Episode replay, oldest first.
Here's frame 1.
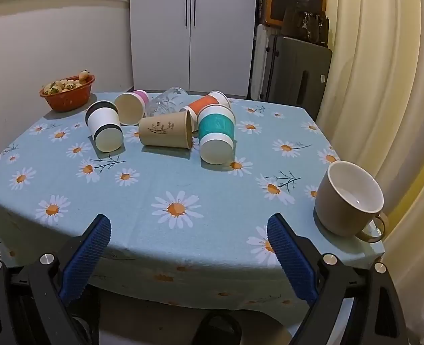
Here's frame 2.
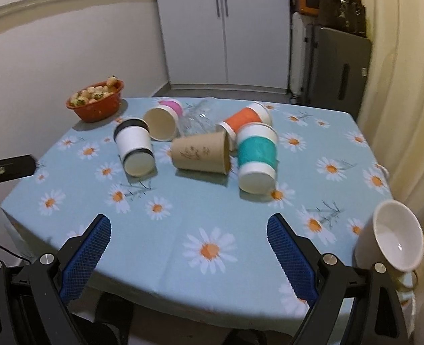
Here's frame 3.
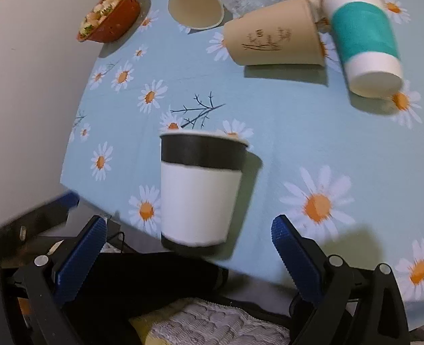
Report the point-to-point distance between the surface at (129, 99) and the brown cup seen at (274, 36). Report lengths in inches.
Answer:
9.4
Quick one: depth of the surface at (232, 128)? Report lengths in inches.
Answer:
8.0
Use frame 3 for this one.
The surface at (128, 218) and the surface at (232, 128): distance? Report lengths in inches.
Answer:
6.8
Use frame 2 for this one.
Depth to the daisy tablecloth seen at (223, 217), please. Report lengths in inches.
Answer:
11.2
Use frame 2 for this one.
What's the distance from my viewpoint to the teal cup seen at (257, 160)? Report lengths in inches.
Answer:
11.1
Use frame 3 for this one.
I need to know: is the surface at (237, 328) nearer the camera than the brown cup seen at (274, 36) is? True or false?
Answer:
False.
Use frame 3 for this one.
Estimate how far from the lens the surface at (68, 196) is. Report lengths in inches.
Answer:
7.5
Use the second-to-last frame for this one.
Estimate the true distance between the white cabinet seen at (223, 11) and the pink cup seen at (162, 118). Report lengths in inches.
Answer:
53.5
